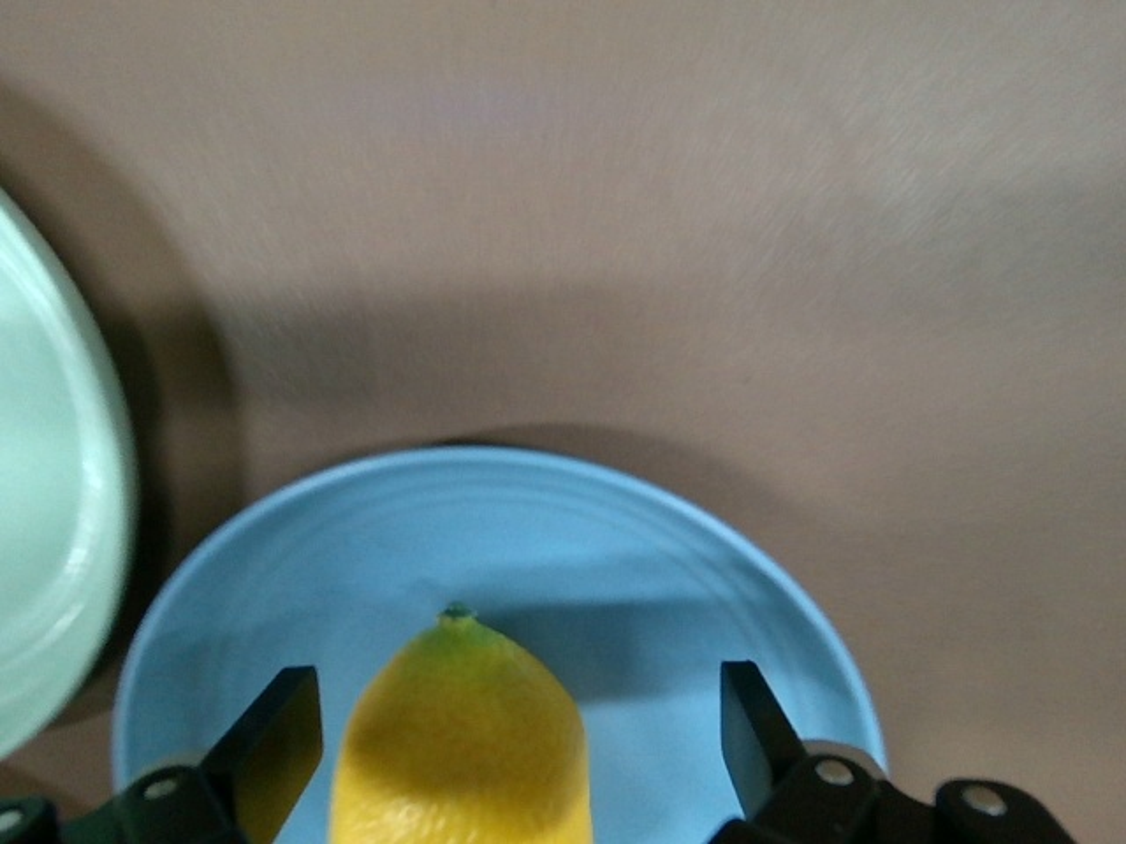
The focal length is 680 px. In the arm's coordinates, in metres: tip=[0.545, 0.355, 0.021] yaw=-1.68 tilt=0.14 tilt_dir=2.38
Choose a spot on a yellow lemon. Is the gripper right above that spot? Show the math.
Yellow lemon: pixel (467, 737)
Spot straight below the gripper: (522, 672)
Gap right in the picture ≈ -0.007 m
Gap up in the picture ≈ 0.002 m
Picture right, in the arm's axes = (cos(yaw), sin(yaw)) = (cos(-1.68), sin(-1.68)) = (-0.109, -0.994)
Picture up, in the arm's axes = (-sin(yaw), cos(yaw)) = (0.994, -0.109)
Move = gap right · picture right + gap up · picture up = -0.007 · (-0.109, -0.994) + 0.002 · (0.994, -0.109) = (0.003, 0.007) m
Target = tip + move = (0.545, 0.355) + (0.003, 0.007) = (0.548, 0.362) m
Distance to move = √(0.003² + 0.007²) = 0.008 m
Lined up (within 0.02 m)? 0.008 < 0.02, so yes
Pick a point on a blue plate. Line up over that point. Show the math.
Blue plate: pixel (704, 581)
Spot straight below the gripper: (522, 672)
Gap right in the picture ≈ 0.044 m
Gap up in the picture ≈ 0.020 m
Picture right, in the arm's axes = (cos(yaw), sin(yaw)) = (cos(-1.68), sin(-1.68)) = (-0.109, -0.994)
Picture up, in the arm's axes = (-sin(yaw), cos(yaw)) = (0.994, -0.109)
Move = gap right · picture right + gap up · picture up = 0.044 · (-0.109, -0.994) + 0.020 · (0.994, -0.109) = (0.015, -0.046) m
Target = tip + move = (0.545, 0.355) + (0.015, -0.046) = (0.560, 0.309) m
Distance to move = √(0.015² + (-0.046)²) = 0.048 m
Lined up before the move (within 0.02 m)? 0.048 ≥ 0.02, so no
